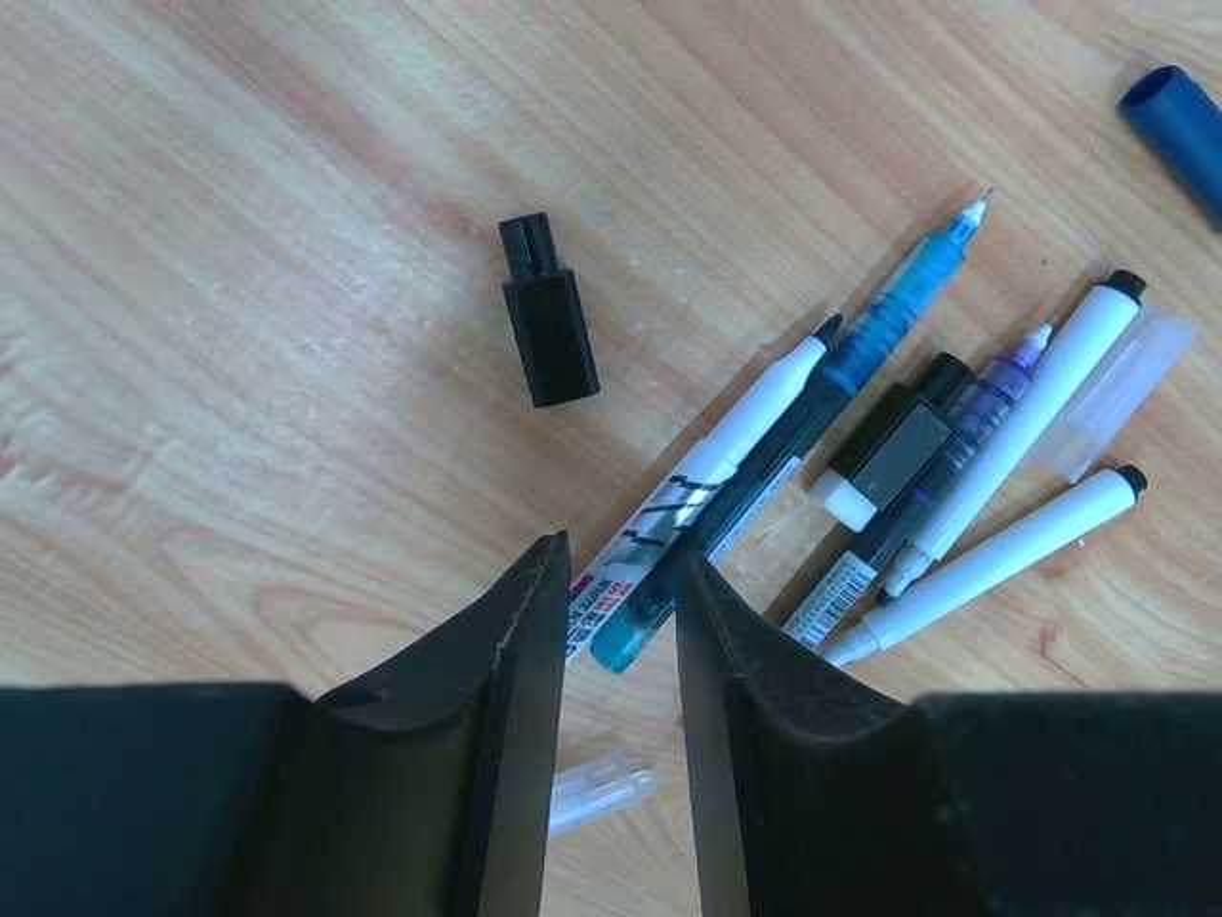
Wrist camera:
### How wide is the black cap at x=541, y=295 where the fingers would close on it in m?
0.012 metres

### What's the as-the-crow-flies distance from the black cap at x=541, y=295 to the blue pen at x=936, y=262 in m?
0.079 metres

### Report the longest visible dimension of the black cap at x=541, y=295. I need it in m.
0.033 metres

